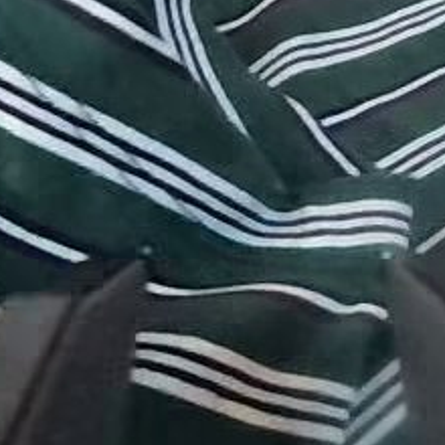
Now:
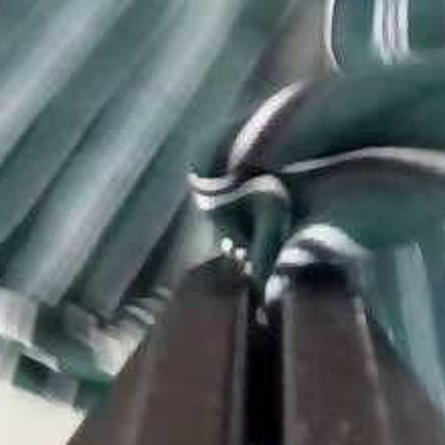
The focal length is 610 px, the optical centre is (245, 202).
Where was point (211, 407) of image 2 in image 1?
on the gripper
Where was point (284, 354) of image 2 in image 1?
on the gripper
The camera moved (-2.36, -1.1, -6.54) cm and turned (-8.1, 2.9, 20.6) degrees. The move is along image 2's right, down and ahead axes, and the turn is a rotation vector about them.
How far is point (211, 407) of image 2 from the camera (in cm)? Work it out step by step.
Match in image 1: it moves with the camera, so can't triangulate
Depth: about 6.0 cm
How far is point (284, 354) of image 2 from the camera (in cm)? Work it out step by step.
Match in image 1: it moves with the camera, so can't triangulate
Depth: about 6.7 cm
